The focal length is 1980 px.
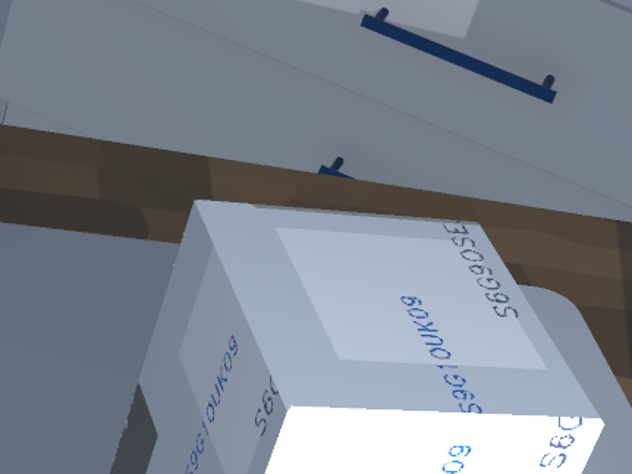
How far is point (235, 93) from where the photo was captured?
69.38 inches

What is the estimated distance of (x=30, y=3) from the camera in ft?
5.850

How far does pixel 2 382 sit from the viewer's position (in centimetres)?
68.2

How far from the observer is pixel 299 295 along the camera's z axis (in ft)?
1.301

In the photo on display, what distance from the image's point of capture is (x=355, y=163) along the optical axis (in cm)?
175.8

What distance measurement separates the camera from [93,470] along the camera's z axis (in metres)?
0.657

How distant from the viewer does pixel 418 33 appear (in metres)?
1.635

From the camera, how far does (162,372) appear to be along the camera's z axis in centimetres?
42.8
